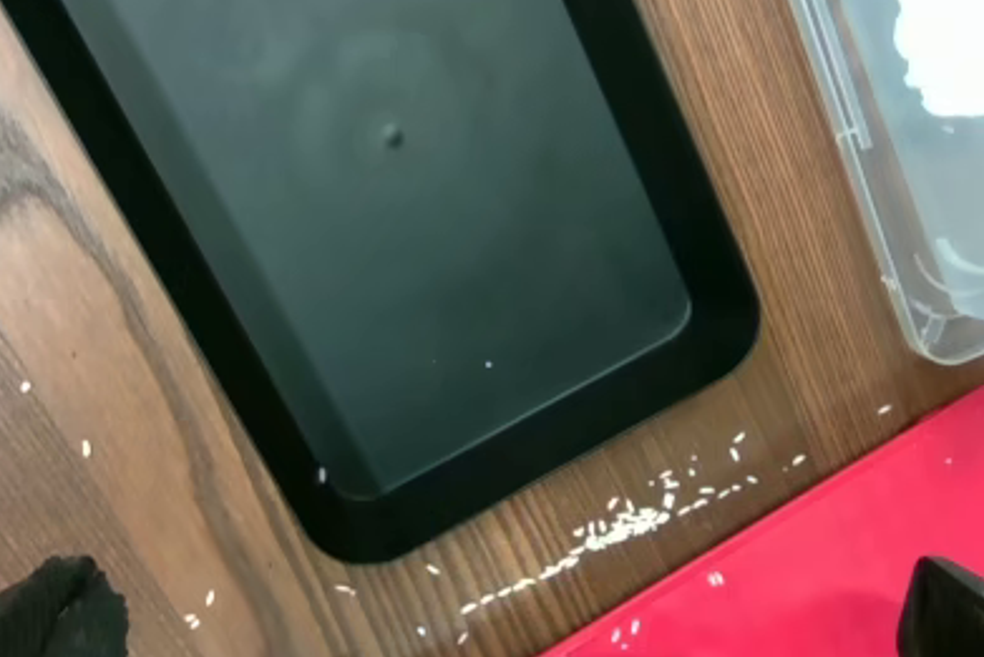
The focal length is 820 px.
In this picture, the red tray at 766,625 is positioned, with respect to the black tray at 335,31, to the right.
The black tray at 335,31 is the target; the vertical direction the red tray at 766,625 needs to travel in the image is up.
